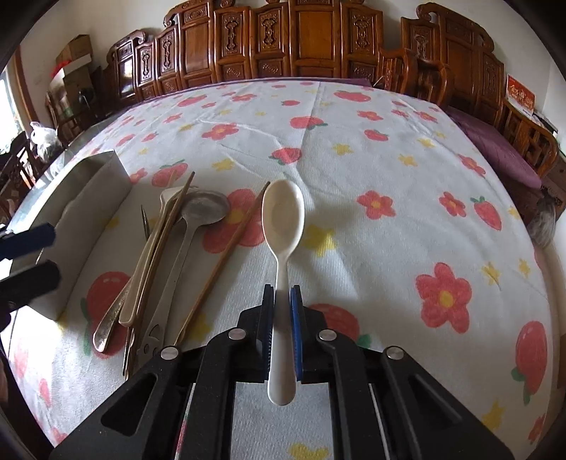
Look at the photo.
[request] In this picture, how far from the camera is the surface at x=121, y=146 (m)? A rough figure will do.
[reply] 0.33
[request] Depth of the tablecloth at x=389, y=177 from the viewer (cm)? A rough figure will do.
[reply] 20
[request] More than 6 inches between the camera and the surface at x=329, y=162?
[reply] yep
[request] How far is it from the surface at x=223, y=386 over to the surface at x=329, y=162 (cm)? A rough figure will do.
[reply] 22
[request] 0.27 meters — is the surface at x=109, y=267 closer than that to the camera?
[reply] yep
